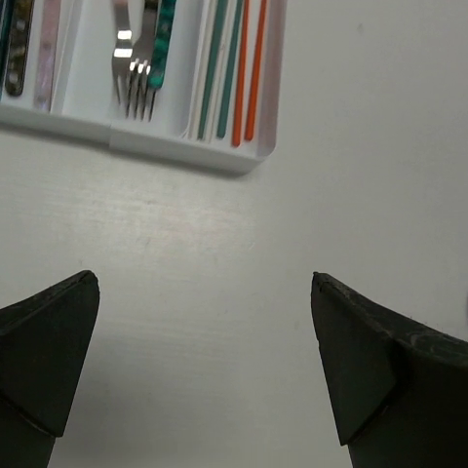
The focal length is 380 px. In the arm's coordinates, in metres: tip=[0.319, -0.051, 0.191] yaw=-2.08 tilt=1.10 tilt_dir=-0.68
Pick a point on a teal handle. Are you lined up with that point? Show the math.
Teal handle: at (156, 85)
Where the gripper would land if it went straight down: (143, 295)
Offset right in the image ≈ -0.001 m
Offset up in the image ≈ 0.169 m
Image right, in the arm's axes = (cos(yaw), sin(yaw)) = (cos(-2.08), sin(-2.08)) = (-0.487, -0.873)
Image up, in the arm's axes = (-sin(yaw), cos(yaw)) = (0.873, -0.487)
Move = offset right * image right + offset up * image up = -0.001 * (-0.487, -0.873) + 0.169 * (0.873, -0.487) = (0.148, -0.081) m
New position = tip + move = (0.319, -0.051) + (0.148, -0.081) = (0.467, -0.132) m
Length of the move = sqrt(0.148^2 + (-0.081)^2) = 0.169 m
Lined up (within 0.02 m)? 0.169 >= 0.02, so no
